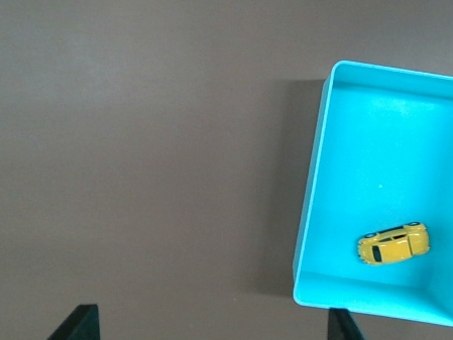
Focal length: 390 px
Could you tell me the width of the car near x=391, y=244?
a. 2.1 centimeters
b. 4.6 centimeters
b
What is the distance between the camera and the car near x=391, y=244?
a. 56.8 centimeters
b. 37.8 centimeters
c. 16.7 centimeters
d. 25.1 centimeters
a
